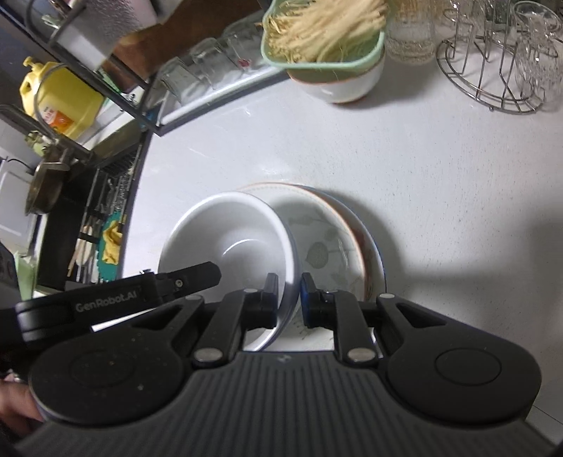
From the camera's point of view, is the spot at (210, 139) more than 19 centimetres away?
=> yes
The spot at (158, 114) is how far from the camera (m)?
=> 0.483 metres
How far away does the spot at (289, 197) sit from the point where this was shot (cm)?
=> 22.5 centimetres
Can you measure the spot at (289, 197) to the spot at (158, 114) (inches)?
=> 16.9 inches
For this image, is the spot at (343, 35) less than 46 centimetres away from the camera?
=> yes
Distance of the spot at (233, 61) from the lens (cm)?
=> 37.3 centimetres
